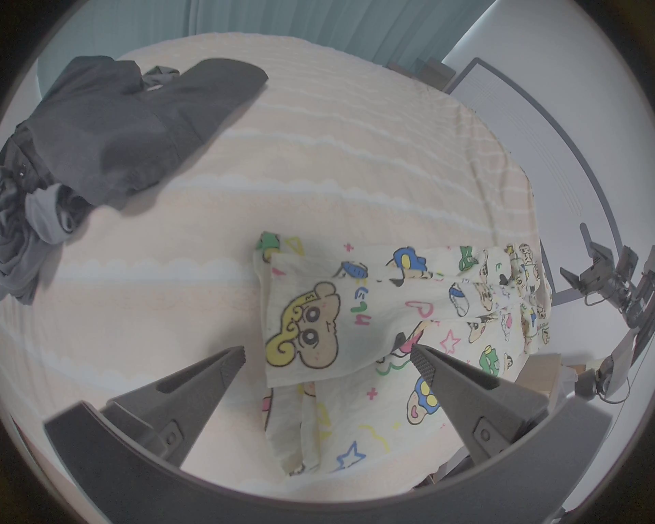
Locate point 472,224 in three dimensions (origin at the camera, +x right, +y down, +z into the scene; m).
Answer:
(0.249, -0.064, 0.246)

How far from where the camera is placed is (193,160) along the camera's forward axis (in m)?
0.124

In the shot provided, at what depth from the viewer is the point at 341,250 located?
0.118 m

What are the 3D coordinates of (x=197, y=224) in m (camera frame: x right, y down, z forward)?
(-0.095, -0.027, 0.110)

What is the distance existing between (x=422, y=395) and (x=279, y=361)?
4.78 inches

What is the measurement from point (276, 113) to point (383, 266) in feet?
0.737

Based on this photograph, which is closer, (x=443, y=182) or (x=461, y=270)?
(x=461, y=270)

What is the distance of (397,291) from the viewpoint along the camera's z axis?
0.401 ft

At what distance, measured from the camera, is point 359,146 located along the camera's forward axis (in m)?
0.201

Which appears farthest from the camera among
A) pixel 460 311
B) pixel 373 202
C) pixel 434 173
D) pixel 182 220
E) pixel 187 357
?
pixel 434 173

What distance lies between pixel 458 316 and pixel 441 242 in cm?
9.9

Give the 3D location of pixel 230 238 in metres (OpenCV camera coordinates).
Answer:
(-0.068, -0.016, 0.115)

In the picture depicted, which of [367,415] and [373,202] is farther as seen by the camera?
[373,202]

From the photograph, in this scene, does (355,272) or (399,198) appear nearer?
(355,272)

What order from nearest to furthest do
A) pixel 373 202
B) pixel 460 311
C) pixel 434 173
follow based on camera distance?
pixel 460 311, pixel 373 202, pixel 434 173

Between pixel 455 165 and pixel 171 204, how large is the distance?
1.628ft

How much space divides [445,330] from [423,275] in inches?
2.08

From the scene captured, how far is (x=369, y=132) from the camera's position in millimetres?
227

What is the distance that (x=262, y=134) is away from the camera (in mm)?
159

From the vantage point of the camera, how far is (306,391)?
9.0cm

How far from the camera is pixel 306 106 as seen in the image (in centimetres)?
20.4

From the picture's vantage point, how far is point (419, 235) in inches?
7.06

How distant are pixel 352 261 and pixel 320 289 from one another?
31mm
